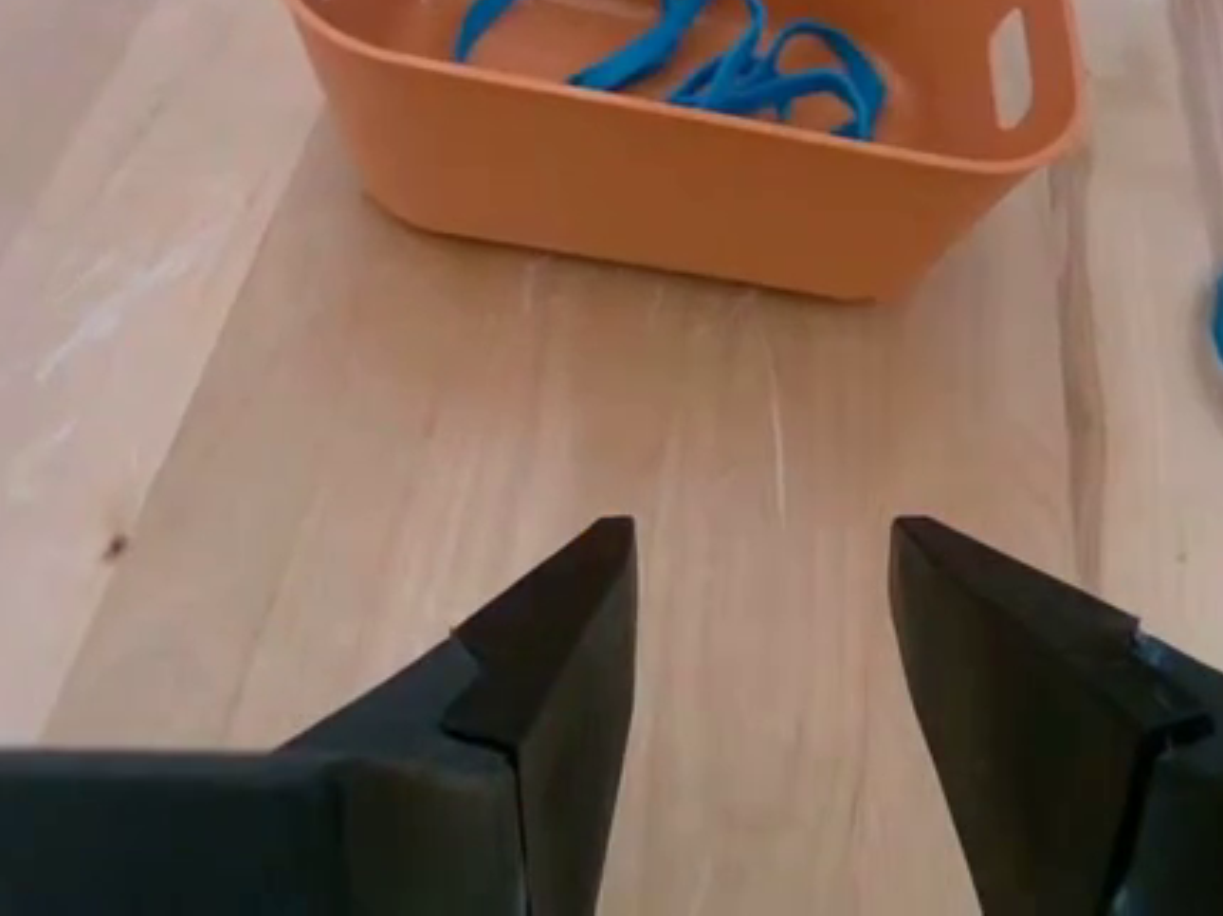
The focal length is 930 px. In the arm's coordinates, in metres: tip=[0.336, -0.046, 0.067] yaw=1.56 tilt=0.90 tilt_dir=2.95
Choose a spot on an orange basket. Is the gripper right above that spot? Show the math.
Orange basket: pixel (672, 132)
Where the gripper would land: (651, 707)
Offset right in the picture ≈ -0.009 m (measured in the arm's xy plane; from this camera angle, the point appears right of the landing spot)
Offset up in the picture ≈ 0.083 m
Picture right, in the arm's axes = (cos(yaw), sin(yaw)) = (cos(1.56), sin(1.56)) = (0.011, 1.000)
Picture up, in the arm's axes = (-sin(yaw), cos(yaw)) = (-1.000, 0.011)
Move = offset right · picture right + offset up · picture up = -0.009 · (0.011, 1.000) + 0.083 · (-1.000, 0.011) = (-0.083, -0.008) m
New position = tip + move = (0.336, -0.046) + (-0.083, -0.008) = (0.253, -0.054) m
Length of the move = √((-0.083)² + (-0.008)²) = 0.083 m
Lined up (within 0.02 m)? 0.083 ≥ 0.02, so no
